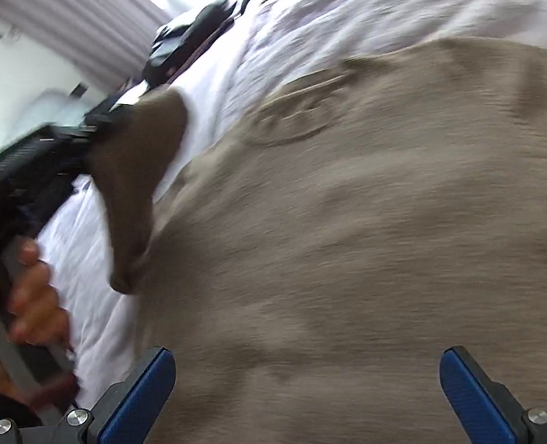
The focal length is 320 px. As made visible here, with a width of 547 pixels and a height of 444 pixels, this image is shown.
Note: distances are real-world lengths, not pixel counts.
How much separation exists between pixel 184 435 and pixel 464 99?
32.8 centimetres

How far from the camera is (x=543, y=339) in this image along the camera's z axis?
0.093m

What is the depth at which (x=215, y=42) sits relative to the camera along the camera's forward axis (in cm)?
68.9

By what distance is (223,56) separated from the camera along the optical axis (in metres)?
0.588

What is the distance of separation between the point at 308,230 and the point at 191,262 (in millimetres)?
127

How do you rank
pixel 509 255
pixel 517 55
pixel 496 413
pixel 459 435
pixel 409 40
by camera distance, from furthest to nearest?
1. pixel 409 40
2. pixel 517 55
3. pixel 509 255
4. pixel 459 435
5. pixel 496 413

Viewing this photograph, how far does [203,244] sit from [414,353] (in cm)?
21.3

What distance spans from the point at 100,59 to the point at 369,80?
2.279 m

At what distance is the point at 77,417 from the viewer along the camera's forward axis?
0.061 meters

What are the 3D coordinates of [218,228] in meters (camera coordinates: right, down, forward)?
(-0.051, 0.005, 0.288)

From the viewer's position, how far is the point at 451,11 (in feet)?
0.786

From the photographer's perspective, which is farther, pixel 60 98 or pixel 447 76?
pixel 60 98

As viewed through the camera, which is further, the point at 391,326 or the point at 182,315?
the point at 182,315

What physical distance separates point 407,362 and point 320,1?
1.764ft

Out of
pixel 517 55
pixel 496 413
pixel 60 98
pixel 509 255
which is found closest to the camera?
pixel 496 413

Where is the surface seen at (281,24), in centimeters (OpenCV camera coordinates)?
(0.5, -36.0, 48.8)

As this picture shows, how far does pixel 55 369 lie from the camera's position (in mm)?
136

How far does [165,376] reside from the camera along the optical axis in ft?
0.324

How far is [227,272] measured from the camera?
0.254 metres

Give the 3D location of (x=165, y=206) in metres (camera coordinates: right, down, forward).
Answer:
(-0.137, -0.021, 0.382)

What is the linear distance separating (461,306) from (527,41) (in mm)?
251

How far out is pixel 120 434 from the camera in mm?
63
